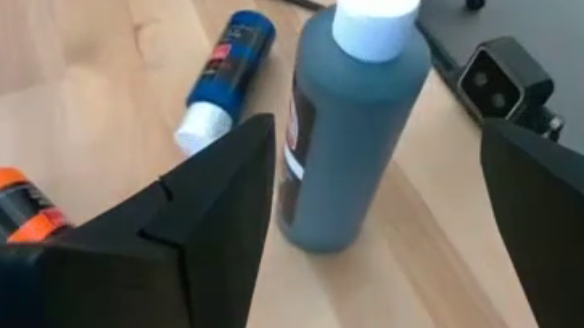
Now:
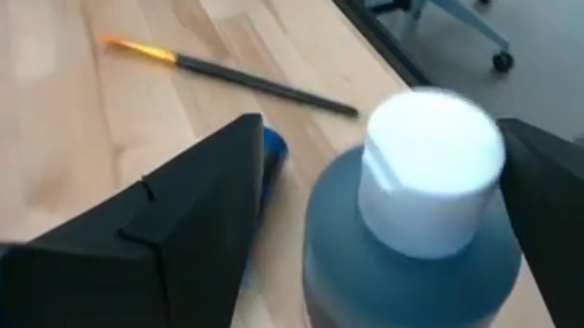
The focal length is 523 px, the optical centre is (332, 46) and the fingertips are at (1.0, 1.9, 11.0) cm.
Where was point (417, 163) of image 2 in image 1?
[368, 1]
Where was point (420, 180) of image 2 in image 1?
[370, 10]
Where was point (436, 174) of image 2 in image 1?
[378, 9]
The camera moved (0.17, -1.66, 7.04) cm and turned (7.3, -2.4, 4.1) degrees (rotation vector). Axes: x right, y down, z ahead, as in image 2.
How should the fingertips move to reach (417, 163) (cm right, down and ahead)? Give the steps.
Same point in image 1: (368, 1)
Lens distortion: small
Corrected for the turn = (368, 1) rotated by (-7.3, 2.4, -4.1) degrees = (389, 64)
Disparity in y = 64 − 163 = -99 px
Pixels from centre = 64 − 46 = 18 px
Depth = (focal length × move down − pixels from centre × move ahead) ÷ disparity = (523 × (-1.66) − 18 × 7.04) ÷ (-99) = (-868.18 − 126.72) ÷ (-99) = -994.9 ÷ (-99) = 10.0 cm
Right of the camera = (x − centre x) × depth ÷ focal length = (417 − 332) × 10.0 ÷ 523 = 1.6 cm
Down from the camera = (y − centre y) × depth ÷ focal length = (163 − 46) × 10.0 ÷ 523 = 2.2 cm
Offset = (right, down, depth) − fingertips = (1.6, 2.2, 10.0) − (1.0, 1.9, 11.0) = (0.6, 0.3, -1.0) cm
Between the fingers? yes
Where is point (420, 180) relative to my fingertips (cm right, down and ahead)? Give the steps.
Same point in image 1: (370, 10)
Lens distortion: small
Corrected for the turn = (370, 10) rotated by (-7.3, 2.4, -4.1) degrees = (392, 73)
Disparity in y = 73 − 180 = -107 px
Pixels from centre = 73 − 46 = 27 px
Depth = (focal length × move down − pixels from centre × move ahead) ÷ disparity = (523 × (-1.66) − 27 × 7.04) ÷ (-107) = (-868.18 − 190.08) ÷ (-107) = -1058.26 ÷ (-107) = 9.9 cm
Right of the camera = (x − centre x) × depth ÷ focal length = (420 − 332) × 9.9 ÷ 523 = 1.7 cm
Down from the camera = (y − centre y) × depth ÷ focal length = (180 − 46) × 9.9 ÷ 523 = 2.5 cm
Offset = (right, down, depth) − fingertips = (1.7, 2.5, 9.9) − (1.0, 1.9, 11.0) = (0.7, 0.6, -1.1) cm
Between the fingers? yes
